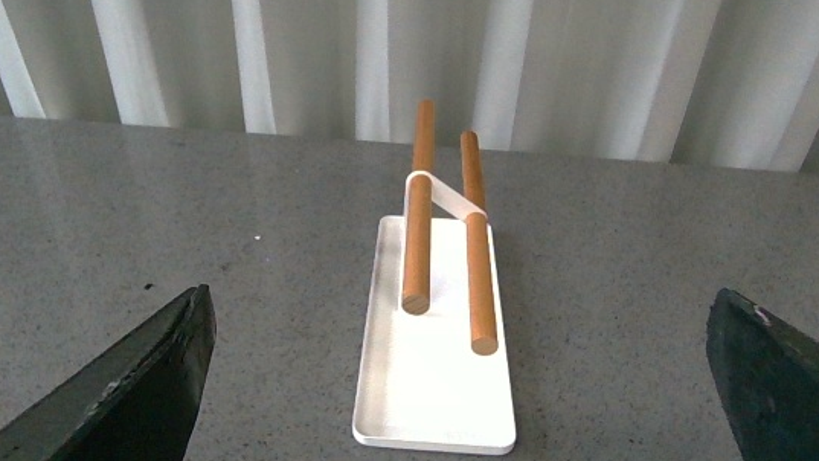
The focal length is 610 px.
[request] How far forward until the jaws are level with the white tray at pixel <427, 396> in inches? Round it. Tell me briefly.
[reply] Roughly 8 inches ahead of the tips.
[request] I'd like to know the vertical offset, gripper frame, from my fingers' line to the white tray at pixel <427, 396>. (in inches) Round it. Tell me briefly.
[reply] Around 10 inches down, I think.
